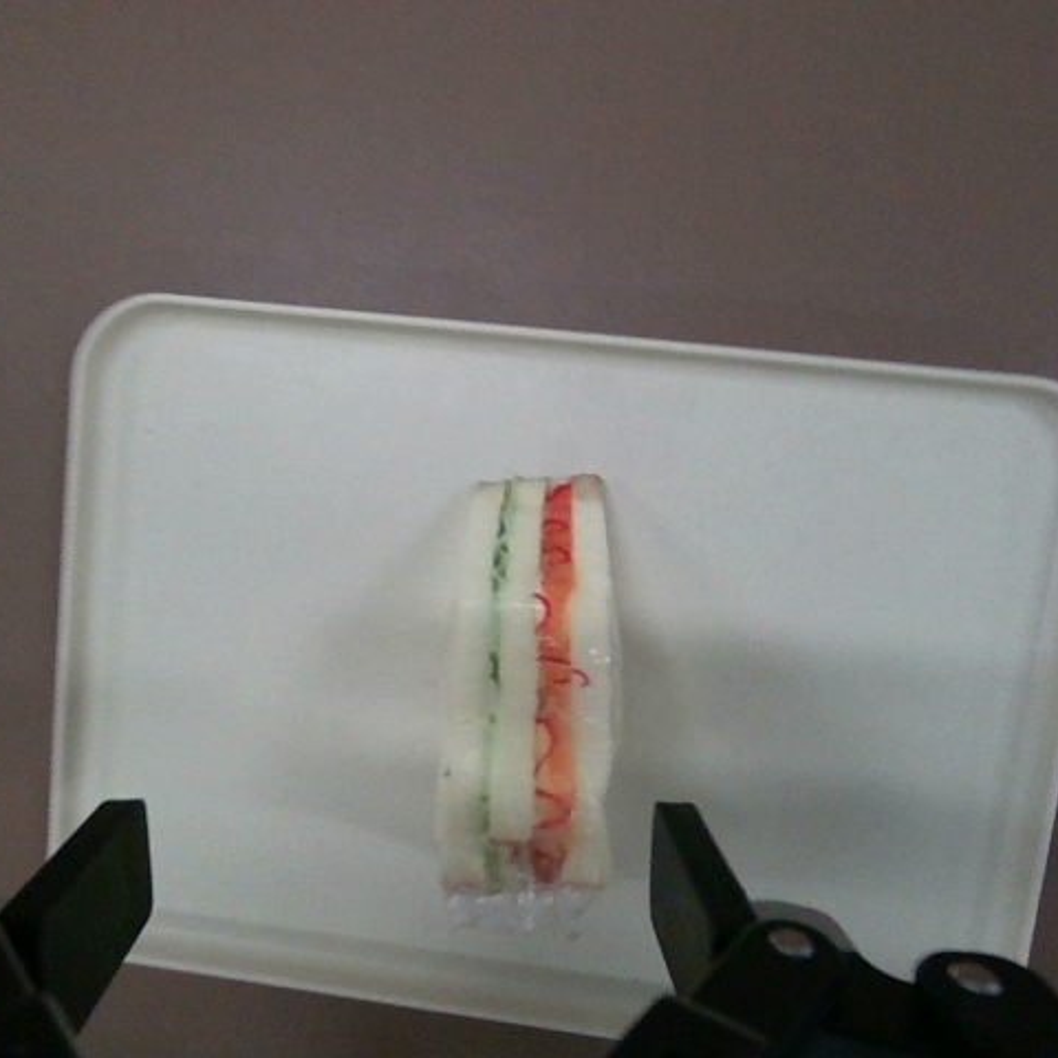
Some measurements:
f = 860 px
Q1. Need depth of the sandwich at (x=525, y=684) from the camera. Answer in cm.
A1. Approximately 26.5 cm

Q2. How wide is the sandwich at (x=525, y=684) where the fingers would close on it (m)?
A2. Approximately 0.054 m

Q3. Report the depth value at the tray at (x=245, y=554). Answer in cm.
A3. Approximately 32.9 cm

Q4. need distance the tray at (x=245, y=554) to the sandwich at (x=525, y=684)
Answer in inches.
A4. Approximately 5.0 in

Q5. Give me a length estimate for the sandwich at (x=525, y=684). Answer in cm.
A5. Approximately 14.0 cm

